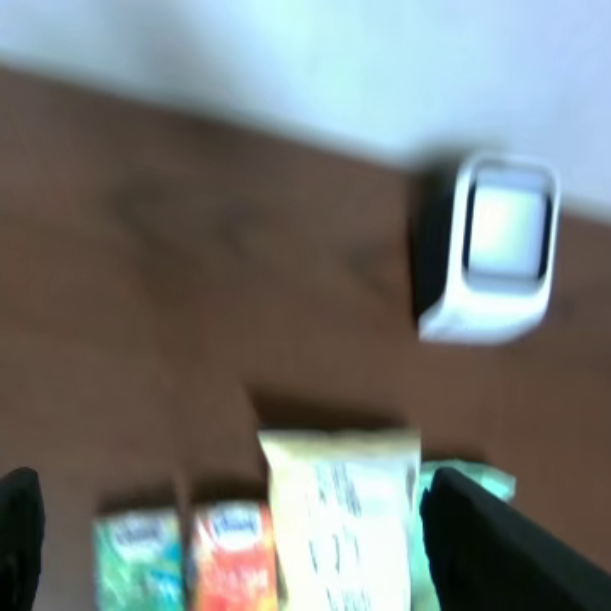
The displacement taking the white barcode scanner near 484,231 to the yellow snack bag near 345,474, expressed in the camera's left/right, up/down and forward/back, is 11.3 centimetres to the left, 15.8 centimetres down and 5.6 centimetres back.
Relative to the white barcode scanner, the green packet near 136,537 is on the left in the image.
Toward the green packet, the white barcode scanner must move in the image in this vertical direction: down.
